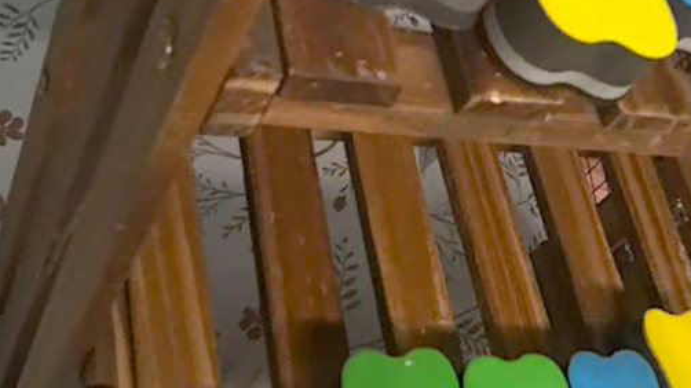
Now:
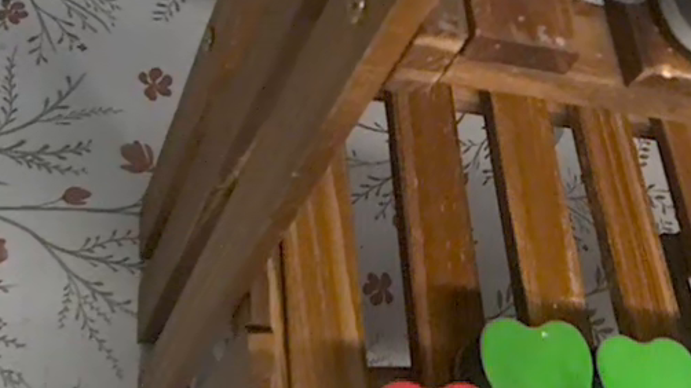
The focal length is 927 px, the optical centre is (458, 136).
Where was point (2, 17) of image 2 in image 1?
out of view
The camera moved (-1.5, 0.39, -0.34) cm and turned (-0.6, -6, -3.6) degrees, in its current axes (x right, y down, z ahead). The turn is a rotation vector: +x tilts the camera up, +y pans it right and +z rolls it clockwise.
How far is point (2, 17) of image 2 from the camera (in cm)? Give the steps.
Same point in image 1: out of view, so can't triangulate
Depth by eye ≈ 42.4 cm
